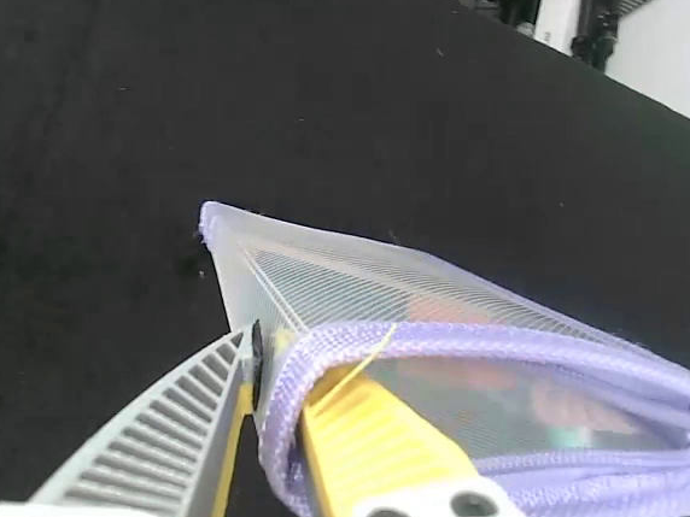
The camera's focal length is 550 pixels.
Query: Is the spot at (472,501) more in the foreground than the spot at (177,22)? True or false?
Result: true
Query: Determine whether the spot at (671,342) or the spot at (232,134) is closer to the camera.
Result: the spot at (232,134)
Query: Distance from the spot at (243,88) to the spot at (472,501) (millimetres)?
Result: about 280 mm
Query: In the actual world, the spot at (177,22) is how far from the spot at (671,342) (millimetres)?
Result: about 375 mm
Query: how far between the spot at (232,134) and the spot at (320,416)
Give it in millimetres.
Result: about 237 mm
